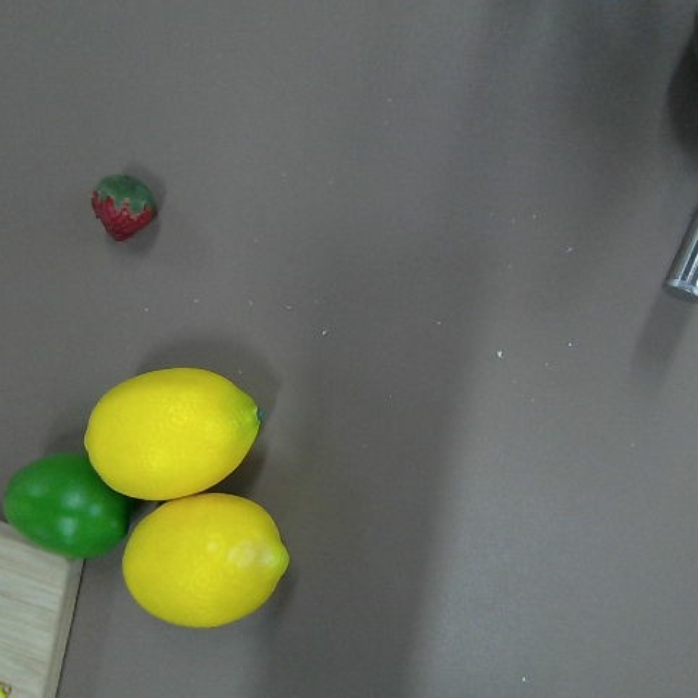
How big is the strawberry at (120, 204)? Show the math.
Real size ≈ 3.0 cm
Endpoints: (103, 222), (142, 183)
Size in the image = sqrt((142 - 103)^2 + (222 - 183)^2) = 55 px
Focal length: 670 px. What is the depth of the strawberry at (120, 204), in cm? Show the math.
Distance from the camera = focal length * real size / size in the image = 670 * 3.0 / 55 = 36.5 cm
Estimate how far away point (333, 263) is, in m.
0.37
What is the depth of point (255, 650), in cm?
38.4
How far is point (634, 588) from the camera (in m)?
0.35
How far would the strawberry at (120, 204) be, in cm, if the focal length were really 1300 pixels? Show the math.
Distance from the camera = focal length * real size / size in the image = 1300 * 3.0 / 55 = 70.9 cm
